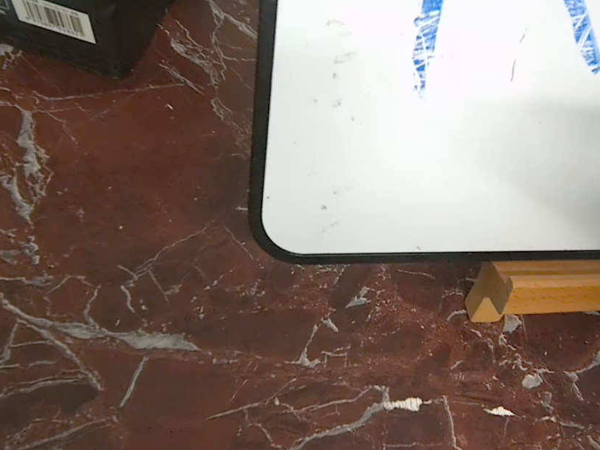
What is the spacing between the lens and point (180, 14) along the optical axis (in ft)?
1.140

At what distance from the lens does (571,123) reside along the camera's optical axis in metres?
0.200

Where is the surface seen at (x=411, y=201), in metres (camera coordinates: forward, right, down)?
(0.212, 0.050, -0.010)

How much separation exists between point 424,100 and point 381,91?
18 mm

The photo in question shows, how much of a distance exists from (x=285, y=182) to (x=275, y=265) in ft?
0.281

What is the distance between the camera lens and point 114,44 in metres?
0.286

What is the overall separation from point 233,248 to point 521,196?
15.1 centimetres

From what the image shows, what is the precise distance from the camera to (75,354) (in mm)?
240

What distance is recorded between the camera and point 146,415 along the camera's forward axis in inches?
9.18

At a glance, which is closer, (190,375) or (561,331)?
(190,375)

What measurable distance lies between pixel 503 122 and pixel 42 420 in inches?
8.97

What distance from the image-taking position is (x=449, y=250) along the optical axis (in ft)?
0.759

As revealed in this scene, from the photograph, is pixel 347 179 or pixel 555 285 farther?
pixel 555 285

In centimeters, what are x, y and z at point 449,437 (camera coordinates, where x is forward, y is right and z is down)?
(24.6, 7.7, 10.0)

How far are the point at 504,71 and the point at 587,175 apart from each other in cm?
7.4

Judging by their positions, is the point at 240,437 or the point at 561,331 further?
the point at 561,331

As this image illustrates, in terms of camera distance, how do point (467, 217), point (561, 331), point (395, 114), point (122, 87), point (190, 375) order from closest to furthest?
point (395, 114)
point (467, 217)
point (190, 375)
point (561, 331)
point (122, 87)

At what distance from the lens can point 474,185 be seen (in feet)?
0.694

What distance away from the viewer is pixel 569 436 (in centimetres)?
25.5

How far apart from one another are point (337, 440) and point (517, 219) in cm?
13.1

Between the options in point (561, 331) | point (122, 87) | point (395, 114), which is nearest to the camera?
point (395, 114)

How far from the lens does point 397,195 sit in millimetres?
208

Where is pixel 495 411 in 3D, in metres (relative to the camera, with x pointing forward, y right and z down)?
(0.255, 0.105, 0.092)
